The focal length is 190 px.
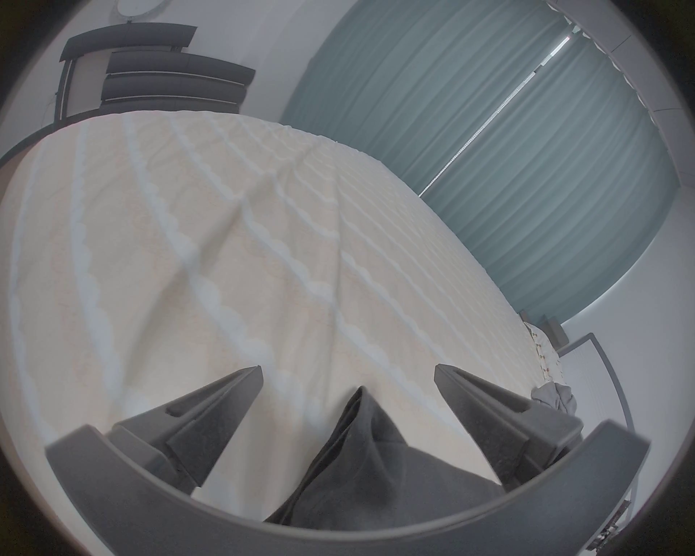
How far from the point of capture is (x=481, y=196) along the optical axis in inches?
43.01

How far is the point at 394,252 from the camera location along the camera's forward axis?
309 mm

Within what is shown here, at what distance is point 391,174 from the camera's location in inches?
39.03

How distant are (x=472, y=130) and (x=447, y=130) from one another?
173mm

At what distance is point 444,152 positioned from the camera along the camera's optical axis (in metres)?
1.088

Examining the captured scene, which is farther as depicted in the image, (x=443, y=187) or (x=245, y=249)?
(x=443, y=187)

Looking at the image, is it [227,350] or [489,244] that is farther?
[489,244]

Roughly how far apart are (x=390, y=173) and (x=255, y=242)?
1073 mm

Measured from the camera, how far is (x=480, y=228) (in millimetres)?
1180

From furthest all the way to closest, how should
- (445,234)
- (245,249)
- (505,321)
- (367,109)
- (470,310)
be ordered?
(367,109), (445,234), (505,321), (470,310), (245,249)

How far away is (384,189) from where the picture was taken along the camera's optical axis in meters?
0.588

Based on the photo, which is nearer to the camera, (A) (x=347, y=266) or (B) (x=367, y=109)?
(A) (x=347, y=266)

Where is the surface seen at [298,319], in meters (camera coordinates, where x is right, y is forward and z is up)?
(-0.037, 0.137, -0.031)

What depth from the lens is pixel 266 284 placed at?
139mm

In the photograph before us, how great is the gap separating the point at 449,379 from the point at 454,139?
61.22 inches

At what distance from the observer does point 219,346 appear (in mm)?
95

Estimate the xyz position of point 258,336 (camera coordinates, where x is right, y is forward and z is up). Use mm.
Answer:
(-58, 113, -38)

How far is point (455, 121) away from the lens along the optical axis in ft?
3.119

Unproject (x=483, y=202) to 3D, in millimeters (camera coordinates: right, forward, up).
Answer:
(974, 1103, 544)

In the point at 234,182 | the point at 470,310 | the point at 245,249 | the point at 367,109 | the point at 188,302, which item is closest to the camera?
the point at 188,302

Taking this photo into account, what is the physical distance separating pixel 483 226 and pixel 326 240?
4.710 ft

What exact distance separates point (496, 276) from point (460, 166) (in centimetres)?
87.8

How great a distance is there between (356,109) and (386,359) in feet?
5.883
